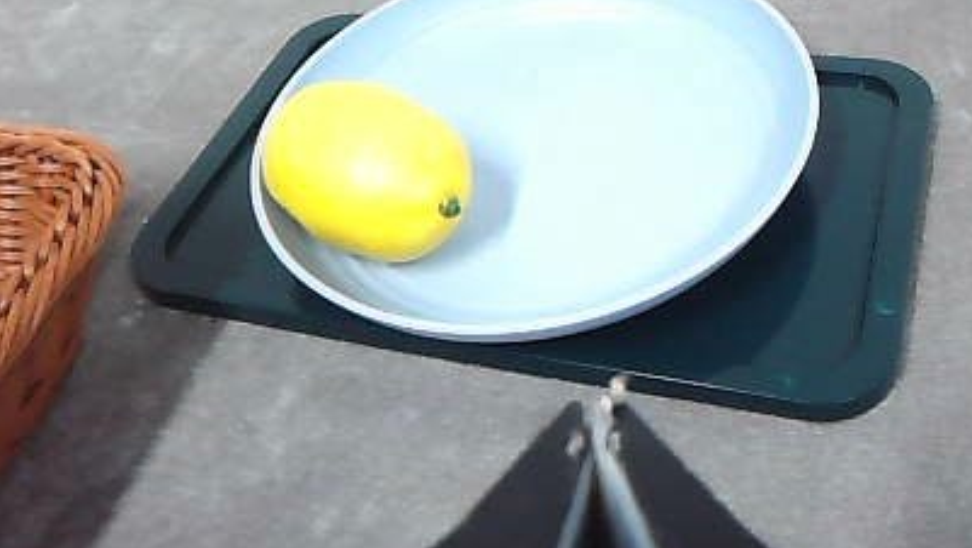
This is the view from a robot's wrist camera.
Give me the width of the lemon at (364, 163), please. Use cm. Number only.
7.0
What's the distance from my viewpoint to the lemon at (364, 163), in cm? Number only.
33.9
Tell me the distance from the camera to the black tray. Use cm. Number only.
33.8
